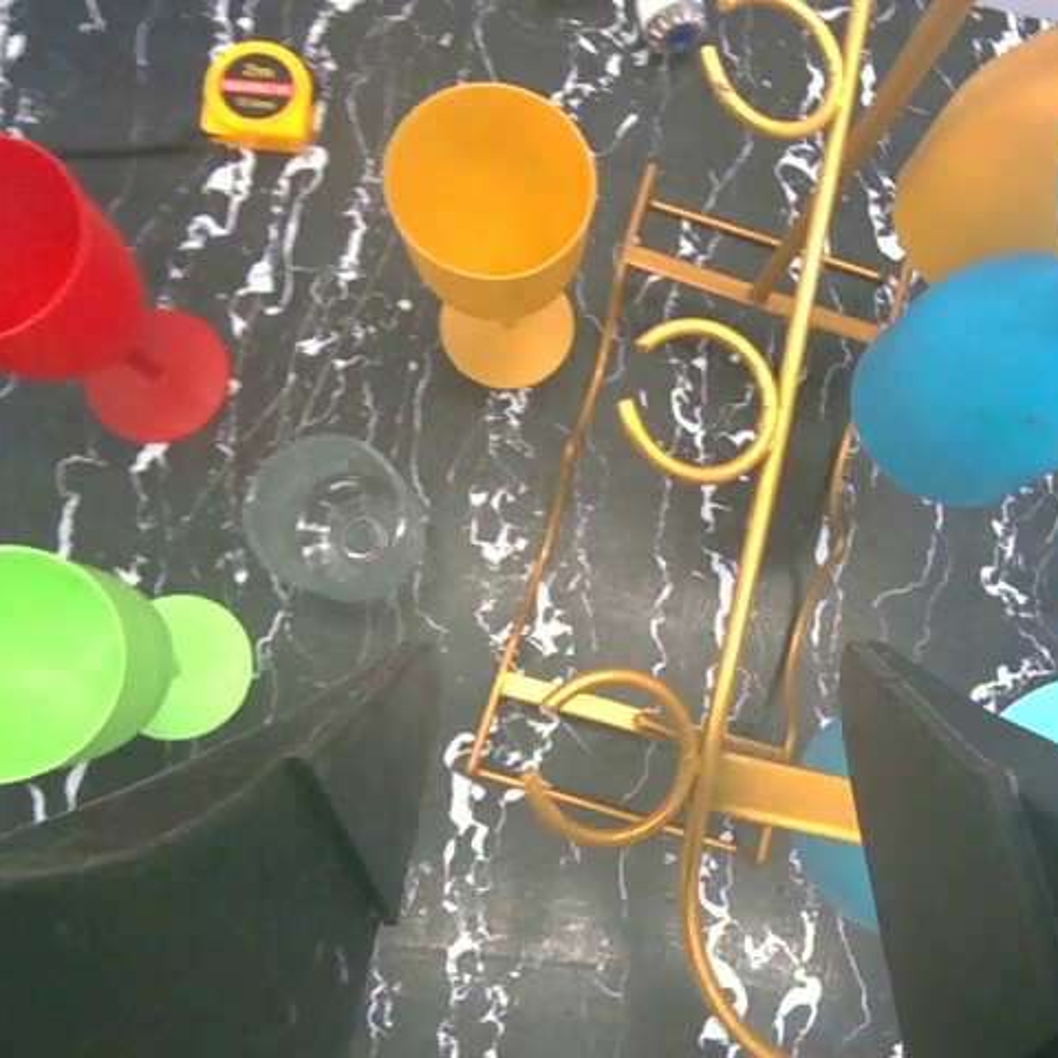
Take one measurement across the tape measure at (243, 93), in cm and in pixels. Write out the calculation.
Actual span: about 5.8 cm
Edge pixels: (203, 90), (310, 100)
Span in pixels = sqrt((310 - 203)^2 + (100 - 90)^2) = 107 px
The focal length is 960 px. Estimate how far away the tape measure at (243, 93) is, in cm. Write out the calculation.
Depth = focal length * actual span / span in pixels = 960 * 5.8 / 107 = 52.0 cm
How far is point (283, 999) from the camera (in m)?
0.09
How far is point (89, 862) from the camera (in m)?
0.06
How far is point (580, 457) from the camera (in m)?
0.54
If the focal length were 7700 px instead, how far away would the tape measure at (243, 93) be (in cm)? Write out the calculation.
Depth = focal length * actual span / span in pixels = 7700 * 5.8 / 107 = 417.4 cm
